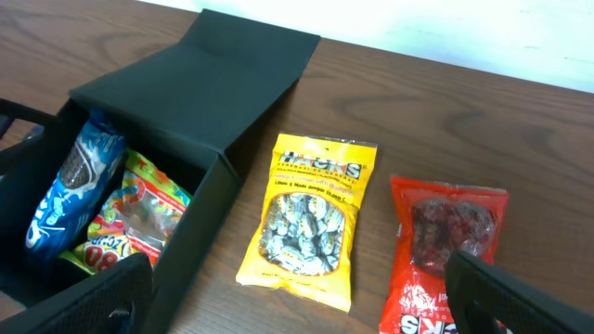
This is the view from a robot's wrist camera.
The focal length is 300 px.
the red snack packet located at (450, 213) separation from fingertips (millimetres) = 237
distance from camera to the crinkly yellow packet located at (295, 261) (millimetres) = 286
